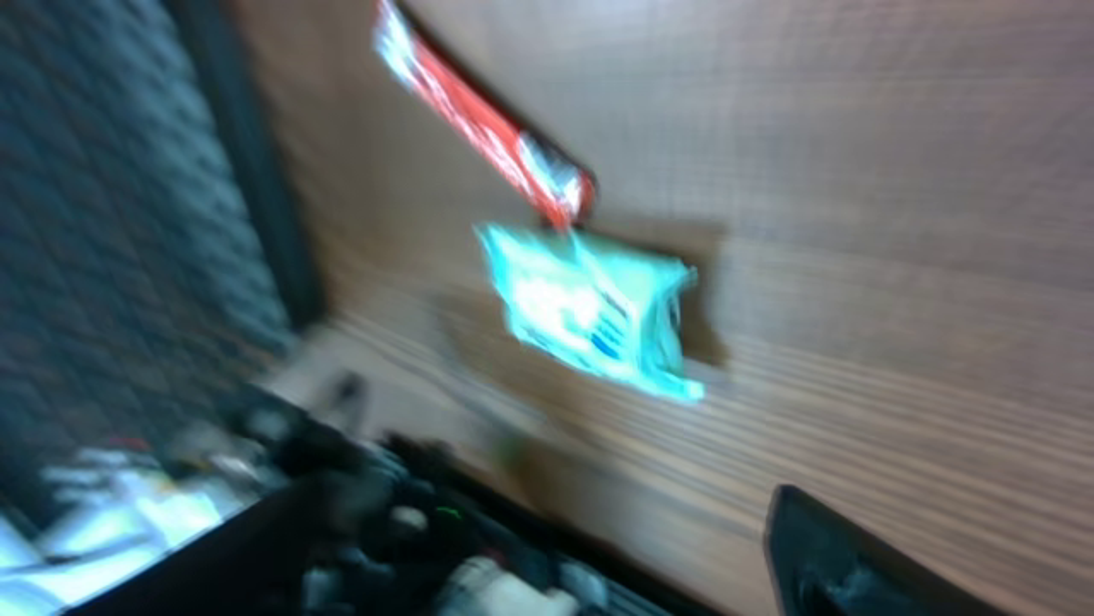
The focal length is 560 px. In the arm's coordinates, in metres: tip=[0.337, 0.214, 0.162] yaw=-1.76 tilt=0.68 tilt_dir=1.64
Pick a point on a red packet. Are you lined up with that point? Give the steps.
Red packet: pixel (552, 182)
Going straight down, the gripper lands at: (828, 200)
Offset right in the picture ≈ -0.122 m
Offset up in the picture ≈ -0.020 m, ignoring height (the point only appears above the landing spot because of the viewpoint)
Picture right, in the arm's axes = (cos(yaw), sin(yaw)) = (cos(-1.76), sin(-1.76)) = (-0.188, -0.982)
Picture up, in the arm's axes = (-sin(yaw), cos(yaw)) = (0.982, -0.188)
Move = offset right * picture right + offset up * picture up = -0.122 * (-0.188, -0.982) + (-0.020) * (0.982, -0.188) = (0.003, 0.124) m
Goal = tip + move = (0.337, 0.214) + (0.003, 0.124) = (0.340, 0.338) m
Length of the move = sqrt(0.003^2 + 0.124^2) = 0.124 m
Lined up (within 0.02 m)? 0.124 >= 0.02, so no
